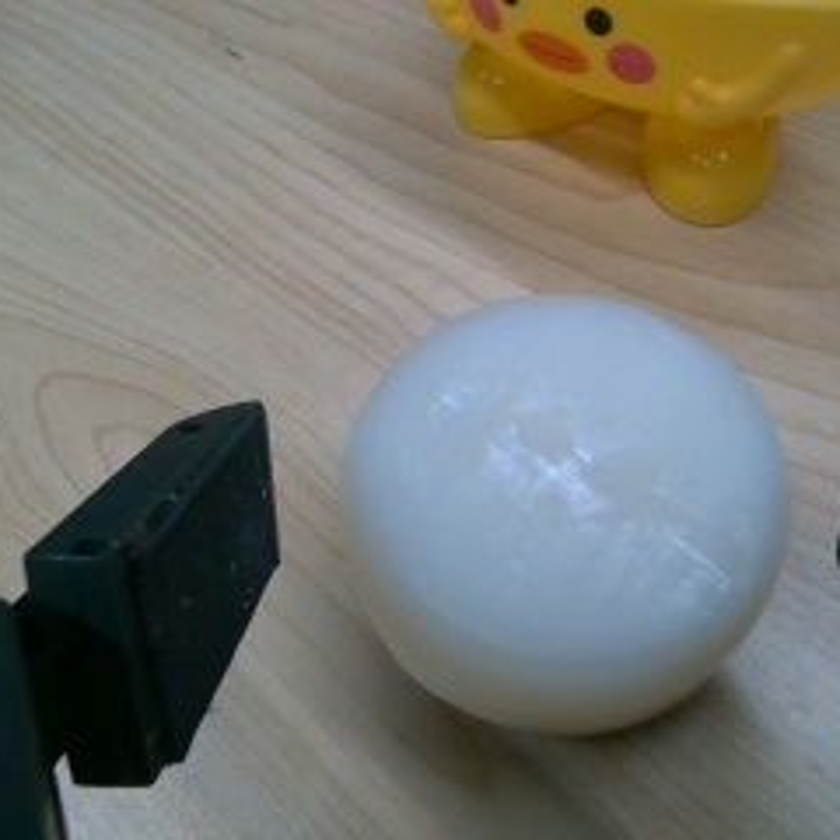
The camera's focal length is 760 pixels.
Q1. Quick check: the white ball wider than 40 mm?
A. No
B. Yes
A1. B

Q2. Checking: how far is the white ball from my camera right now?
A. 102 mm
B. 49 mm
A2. A

